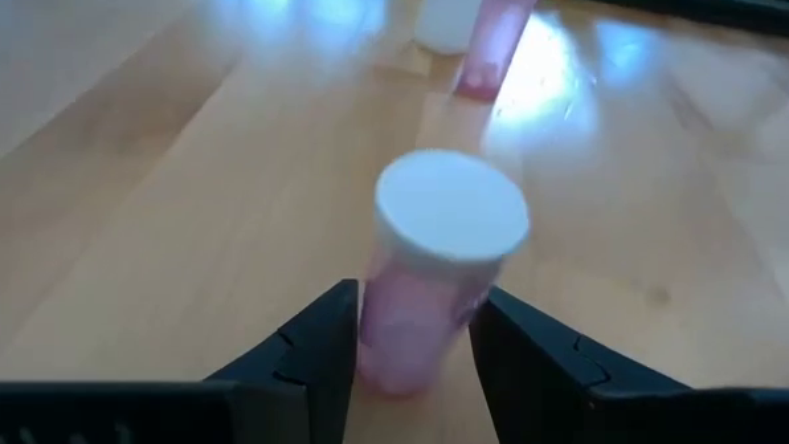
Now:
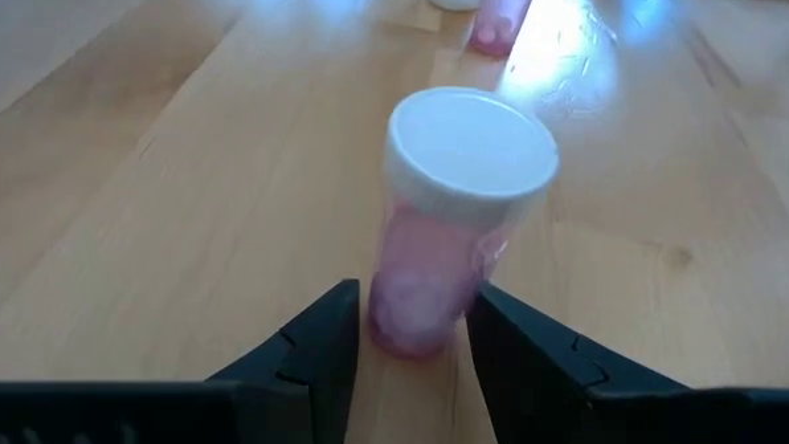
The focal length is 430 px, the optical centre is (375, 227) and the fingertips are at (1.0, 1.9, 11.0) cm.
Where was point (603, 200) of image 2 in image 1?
[583, 240]
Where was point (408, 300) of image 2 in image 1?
[396, 341]
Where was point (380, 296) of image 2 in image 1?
[370, 334]
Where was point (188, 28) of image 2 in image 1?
[191, 71]
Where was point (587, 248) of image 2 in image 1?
[568, 286]
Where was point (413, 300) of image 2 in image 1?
[400, 341]
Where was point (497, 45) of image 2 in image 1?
[484, 90]
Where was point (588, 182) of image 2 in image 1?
[569, 222]
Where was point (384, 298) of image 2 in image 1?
[373, 338]
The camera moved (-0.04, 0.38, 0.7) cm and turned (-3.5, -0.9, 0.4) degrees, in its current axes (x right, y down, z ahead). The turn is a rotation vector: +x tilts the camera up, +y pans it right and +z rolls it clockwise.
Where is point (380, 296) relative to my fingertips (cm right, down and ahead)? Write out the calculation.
Same point in image 1: (370, 334)
Lens distortion: small, but the parallax is too slight for a reliable depth
Estimated depth: about 9.8 cm
Right of the camera = (x - centre x) * depth / focal length = (380 - 375) * 9.8 / 430 = 0.1 cm
Down from the camera = (y - centre y) * depth / focal length = (296 - 227) * 9.8 / 430 = 1.6 cm
Offset = (right, down, depth) - fingertips = (0.1, 1.6, 9.8) - (1.0, 1.9, 11.0) = (-0.9, -0.3, -1.2) cm
Would closing now pinch that exact spot? yes
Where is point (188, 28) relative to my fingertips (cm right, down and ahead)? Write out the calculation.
Same point in image 1: (191, 71)
Lens distortion: small, but the parallax is too slight for a reliable depth
Estimated depth: about 19.1 cm
Right of the camera: about -8.4 cm
Down from the camera: about -9.0 cm
Offset = (right, down, depth) - fingertips = (-8.4, -9.0, 19.1) - (1.0, 1.9, 11.0) = (-9.4, -10.9, 8.1) cm
Would closing now pinch that exact spot? no
